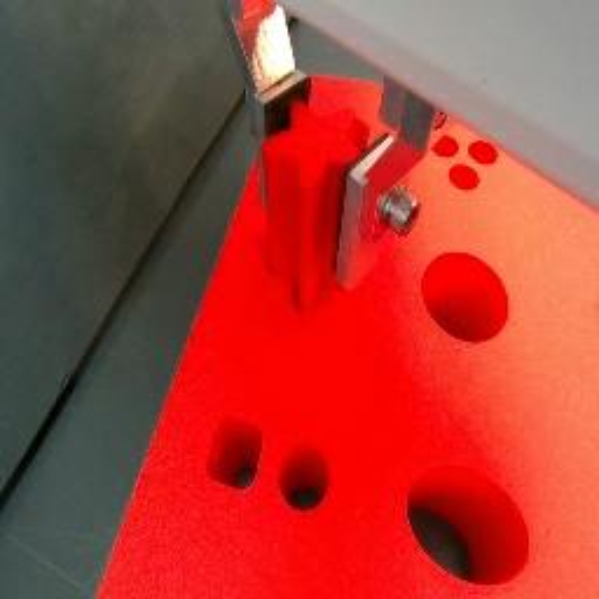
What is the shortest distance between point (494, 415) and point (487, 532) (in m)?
0.031

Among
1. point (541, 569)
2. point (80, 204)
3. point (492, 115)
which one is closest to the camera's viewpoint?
point (492, 115)

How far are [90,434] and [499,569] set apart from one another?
0.182 m

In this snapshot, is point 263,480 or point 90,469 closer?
point 263,480

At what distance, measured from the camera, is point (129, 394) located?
0.625 feet

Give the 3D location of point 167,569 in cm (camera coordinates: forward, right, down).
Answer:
(10.9, -3.7, 6.0)

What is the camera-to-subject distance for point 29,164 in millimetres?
186

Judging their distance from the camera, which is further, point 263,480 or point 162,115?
point 162,115

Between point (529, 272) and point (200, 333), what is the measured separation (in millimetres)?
141

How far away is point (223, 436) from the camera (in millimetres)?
134

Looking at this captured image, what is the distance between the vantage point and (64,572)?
0.510 feet

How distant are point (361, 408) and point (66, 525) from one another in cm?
13.9

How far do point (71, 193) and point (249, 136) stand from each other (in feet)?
0.427

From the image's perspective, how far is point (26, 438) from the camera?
17.3 centimetres

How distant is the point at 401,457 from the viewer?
0.404ft

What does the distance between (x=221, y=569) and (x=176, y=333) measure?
116mm

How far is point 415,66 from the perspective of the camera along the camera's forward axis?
0.237ft

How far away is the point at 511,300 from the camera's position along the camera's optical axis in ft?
0.491

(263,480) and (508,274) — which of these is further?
(508,274)

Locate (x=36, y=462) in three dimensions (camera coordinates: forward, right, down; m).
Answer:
(0.176, -0.124, 0.058)

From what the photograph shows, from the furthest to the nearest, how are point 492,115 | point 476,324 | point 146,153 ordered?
point 146,153 > point 476,324 > point 492,115

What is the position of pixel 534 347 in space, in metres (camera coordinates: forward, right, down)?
(0.140, 0.093, 0.013)

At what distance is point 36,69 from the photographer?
0.633 feet
